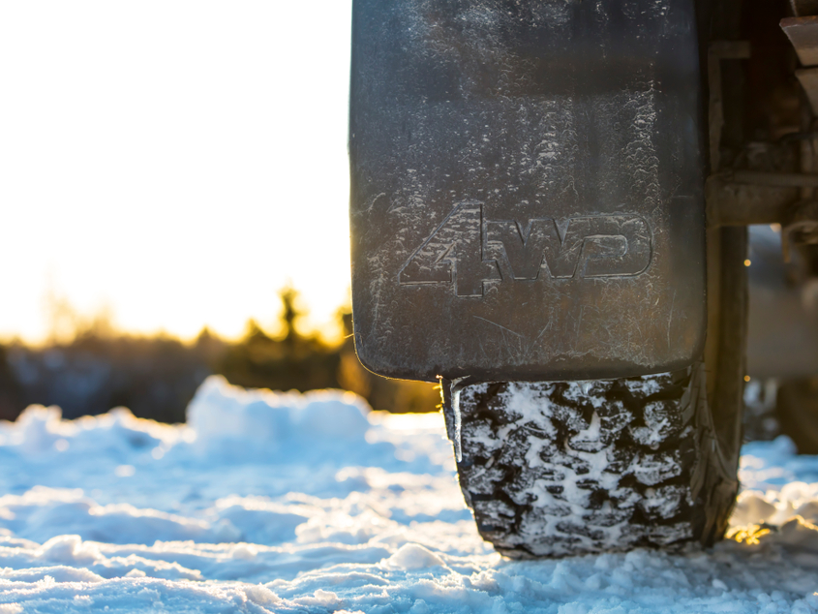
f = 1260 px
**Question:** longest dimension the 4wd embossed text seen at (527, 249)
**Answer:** 0.205 m.

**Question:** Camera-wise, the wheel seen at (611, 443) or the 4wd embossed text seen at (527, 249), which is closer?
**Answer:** The 4wd embossed text.

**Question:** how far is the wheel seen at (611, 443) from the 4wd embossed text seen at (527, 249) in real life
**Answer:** 0.260 m.

